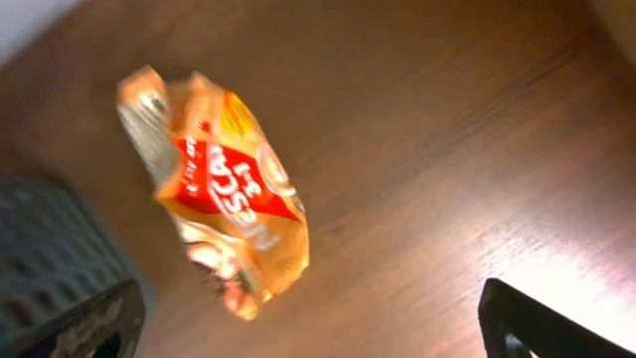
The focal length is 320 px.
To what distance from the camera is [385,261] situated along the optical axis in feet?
1.265

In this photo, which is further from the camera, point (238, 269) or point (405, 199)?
point (405, 199)

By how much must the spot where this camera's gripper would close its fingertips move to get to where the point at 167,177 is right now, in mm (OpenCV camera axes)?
(-108, -35, 140)

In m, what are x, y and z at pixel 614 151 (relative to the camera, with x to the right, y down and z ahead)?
(0.344, -0.030, 0.367)

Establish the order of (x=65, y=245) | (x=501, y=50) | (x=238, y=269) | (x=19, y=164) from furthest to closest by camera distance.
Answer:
(x=19, y=164), (x=501, y=50), (x=65, y=245), (x=238, y=269)

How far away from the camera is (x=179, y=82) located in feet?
1.280

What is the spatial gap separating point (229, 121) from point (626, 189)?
446 mm

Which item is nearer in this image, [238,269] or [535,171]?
[238,269]

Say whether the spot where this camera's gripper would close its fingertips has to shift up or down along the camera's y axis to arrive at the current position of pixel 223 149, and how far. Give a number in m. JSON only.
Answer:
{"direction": "up", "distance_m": 0.058}

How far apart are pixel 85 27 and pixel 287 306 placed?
426 millimetres

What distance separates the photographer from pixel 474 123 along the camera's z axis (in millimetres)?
374

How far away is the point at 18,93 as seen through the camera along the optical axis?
403 millimetres

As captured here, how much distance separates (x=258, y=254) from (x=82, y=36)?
0.370m

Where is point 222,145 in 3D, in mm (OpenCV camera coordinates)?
(-75, -26, 260)

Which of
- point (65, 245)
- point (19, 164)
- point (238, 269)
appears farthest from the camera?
point (19, 164)

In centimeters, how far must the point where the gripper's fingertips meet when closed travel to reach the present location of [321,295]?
31.6

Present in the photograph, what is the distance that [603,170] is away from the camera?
368 millimetres

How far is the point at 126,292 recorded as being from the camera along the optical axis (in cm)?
8.5

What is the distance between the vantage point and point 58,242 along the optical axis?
1.018 feet

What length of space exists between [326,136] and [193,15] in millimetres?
218

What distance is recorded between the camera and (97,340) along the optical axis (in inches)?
2.93

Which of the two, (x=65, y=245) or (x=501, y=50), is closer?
(x=65, y=245)

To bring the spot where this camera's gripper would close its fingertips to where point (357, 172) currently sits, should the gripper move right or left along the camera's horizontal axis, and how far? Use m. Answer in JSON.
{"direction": "right", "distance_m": 0.050}

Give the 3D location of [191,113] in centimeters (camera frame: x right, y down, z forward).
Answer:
(-8.9, -4.6, 23.2)

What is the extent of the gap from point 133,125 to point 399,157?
0.275 metres

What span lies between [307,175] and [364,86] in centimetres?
12.5

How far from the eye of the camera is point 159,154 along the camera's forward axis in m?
0.238
